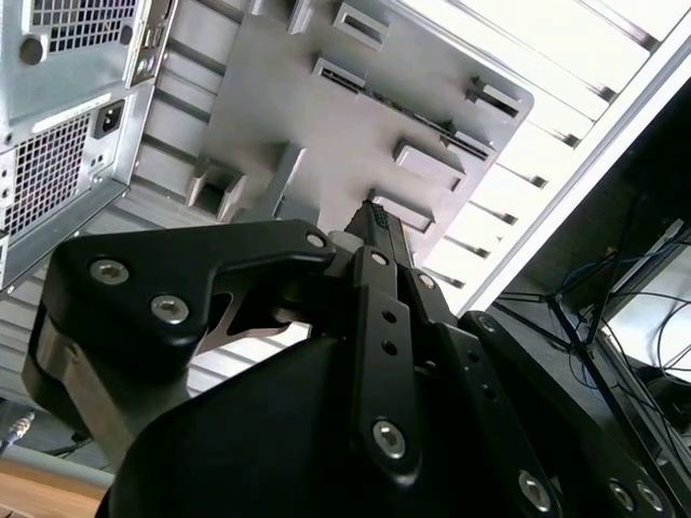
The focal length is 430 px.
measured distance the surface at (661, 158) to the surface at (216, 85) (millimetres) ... 1267
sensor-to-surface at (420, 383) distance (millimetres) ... 92
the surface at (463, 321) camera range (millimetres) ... 121
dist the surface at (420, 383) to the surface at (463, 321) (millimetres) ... 35
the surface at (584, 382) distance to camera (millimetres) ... 1585
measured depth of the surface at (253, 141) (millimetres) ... 343
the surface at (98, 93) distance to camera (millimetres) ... 243
